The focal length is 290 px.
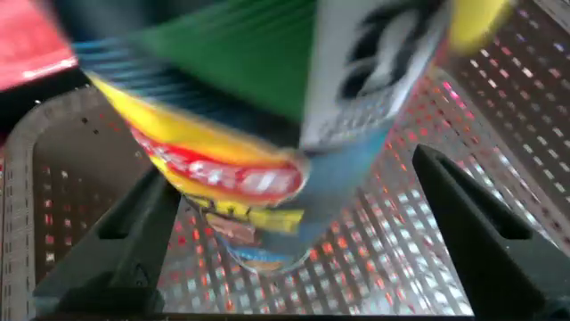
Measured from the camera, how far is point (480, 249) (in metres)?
0.082

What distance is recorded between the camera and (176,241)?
0.226 meters

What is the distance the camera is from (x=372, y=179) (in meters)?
0.242

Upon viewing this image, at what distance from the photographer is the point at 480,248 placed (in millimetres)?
82

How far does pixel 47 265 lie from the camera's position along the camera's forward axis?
0.529ft

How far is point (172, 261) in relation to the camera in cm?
22.1
